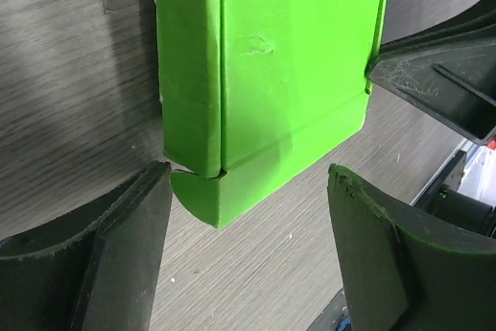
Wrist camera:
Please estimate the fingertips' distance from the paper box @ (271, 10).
6.1 cm
